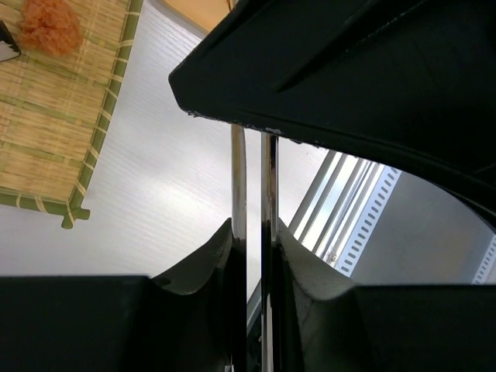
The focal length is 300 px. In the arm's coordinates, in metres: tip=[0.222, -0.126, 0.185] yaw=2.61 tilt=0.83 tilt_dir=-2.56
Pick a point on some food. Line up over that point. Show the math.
Food: at (50, 30)
Where the gripper would land: (180, 181)
Offset right in the image ≈ -0.095 m
Offset up in the image ≈ 0.116 m
Image right, in the arm's axes = (cos(yaw), sin(yaw)) = (cos(2.61), sin(2.61)) = (-0.862, 0.507)
Image up, in the arm's axes = (-sin(yaw), cos(yaw)) = (-0.507, -0.862)
Move = offset right × image right + offset up × image up = -0.095 × (-0.862, 0.507) + 0.116 × (-0.507, -0.862) = (0.023, -0.148) m
Goal = tip + move = (0.222, -0.126) + (0.023, -0.148) = (0.245, -0.274) m
Distance to move = √(0.023² + (-0.148)²) = 0.150 m
Lined up to begin with (within 0.02 m)? 0.150 ≥ 0.02, so no
